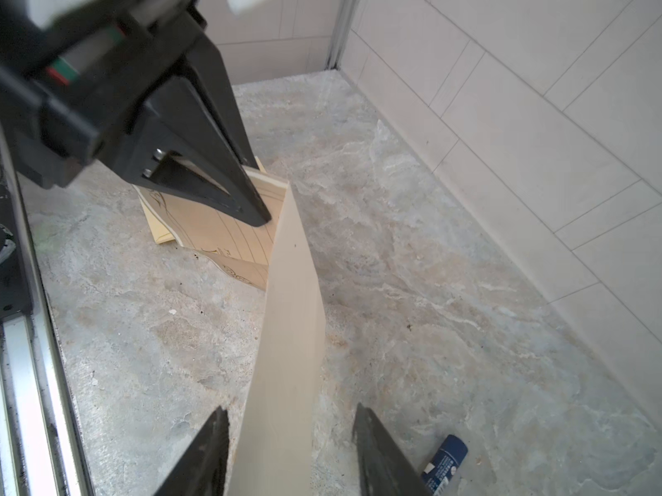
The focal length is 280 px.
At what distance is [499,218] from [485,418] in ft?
1.188

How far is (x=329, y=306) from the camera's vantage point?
422mm

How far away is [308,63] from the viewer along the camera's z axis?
2.553ft

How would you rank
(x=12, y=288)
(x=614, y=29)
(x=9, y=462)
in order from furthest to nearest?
(x=614, y=29), (x=12, y=288), (x=9, y=462)

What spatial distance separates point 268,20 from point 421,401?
0.763m

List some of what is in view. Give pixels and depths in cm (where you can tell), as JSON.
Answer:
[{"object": "small dark-blue cylindrical glue stick", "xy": [444, 461], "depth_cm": 34.4}, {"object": "letter", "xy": [294, 322]}]

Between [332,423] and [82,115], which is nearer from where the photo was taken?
[82,115]

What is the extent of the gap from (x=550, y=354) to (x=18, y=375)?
75.3cm

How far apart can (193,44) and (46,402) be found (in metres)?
0.380

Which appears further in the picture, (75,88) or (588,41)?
(588,41)

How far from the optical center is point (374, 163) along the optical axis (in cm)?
62.4

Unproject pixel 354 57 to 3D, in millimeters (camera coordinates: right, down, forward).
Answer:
(51, -456, 768)

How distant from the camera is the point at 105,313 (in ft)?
1.038

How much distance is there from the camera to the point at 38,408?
249mm

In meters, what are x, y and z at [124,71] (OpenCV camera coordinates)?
(-0.071, -0.056, 0.089)

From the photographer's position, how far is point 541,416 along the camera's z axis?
446 mm

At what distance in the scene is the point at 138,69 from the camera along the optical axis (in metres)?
0.093

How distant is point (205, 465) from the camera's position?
0.206 feet
